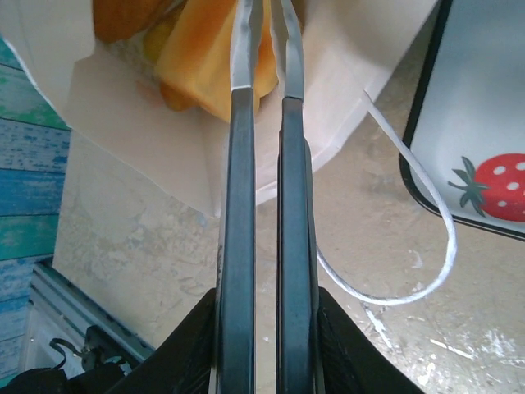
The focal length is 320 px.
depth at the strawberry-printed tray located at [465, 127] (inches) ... 8.7
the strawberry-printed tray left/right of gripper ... right
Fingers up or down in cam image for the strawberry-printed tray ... up
